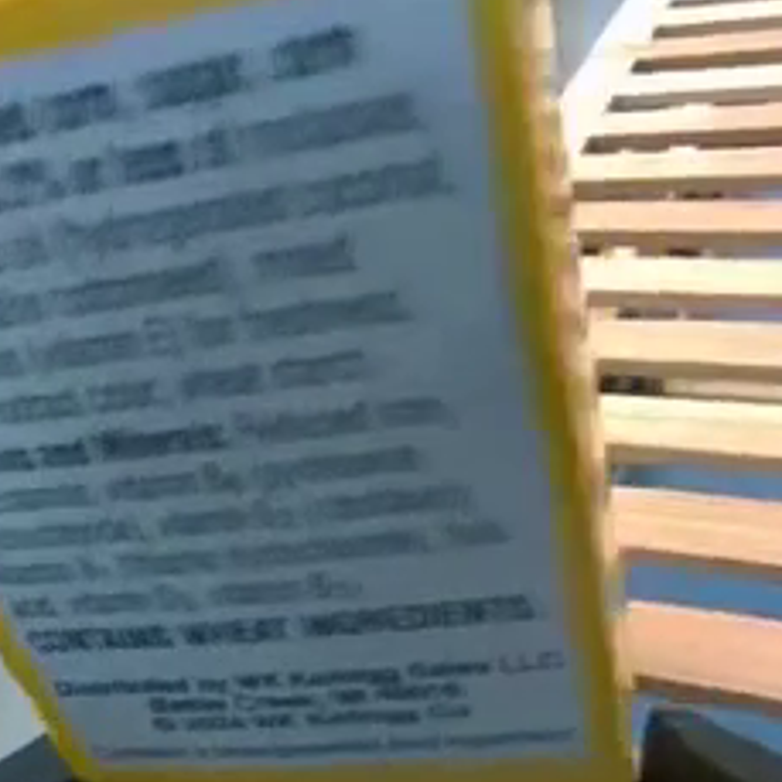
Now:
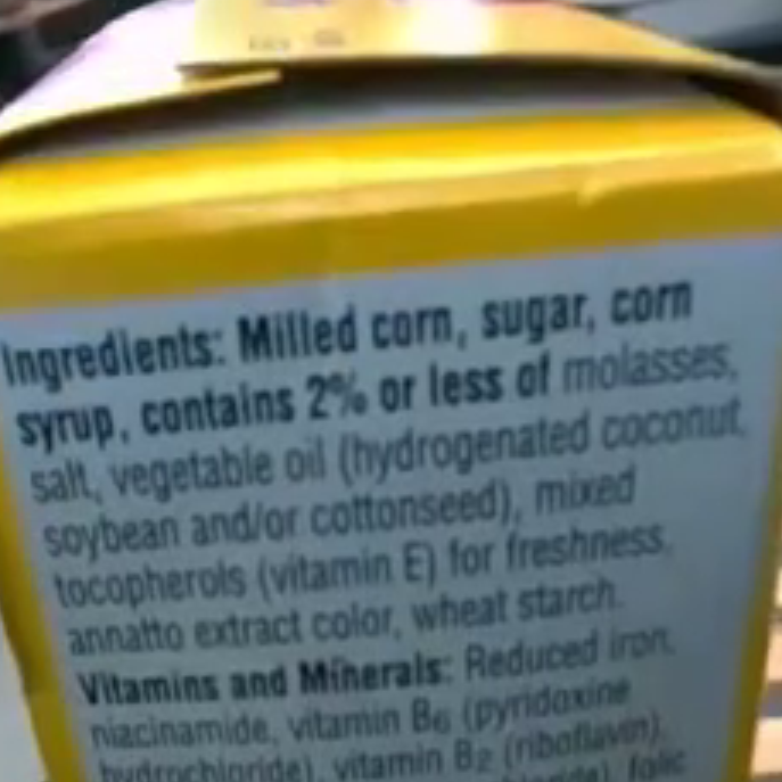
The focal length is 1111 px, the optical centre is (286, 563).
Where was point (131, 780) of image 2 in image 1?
moved
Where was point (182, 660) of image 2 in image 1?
moved
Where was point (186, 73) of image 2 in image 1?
moved
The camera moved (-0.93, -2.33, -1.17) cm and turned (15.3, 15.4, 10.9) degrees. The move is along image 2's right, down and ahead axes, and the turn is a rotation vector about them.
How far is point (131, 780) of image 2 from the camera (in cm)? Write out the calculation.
Same point in image 1: it moved, so can't triangulate
Estimated depth ~ 6.5 cm
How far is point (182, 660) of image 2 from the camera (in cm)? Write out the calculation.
Same point in image 1: it moved, so can't triangulate
Estimated depth ~ 6.1 cm
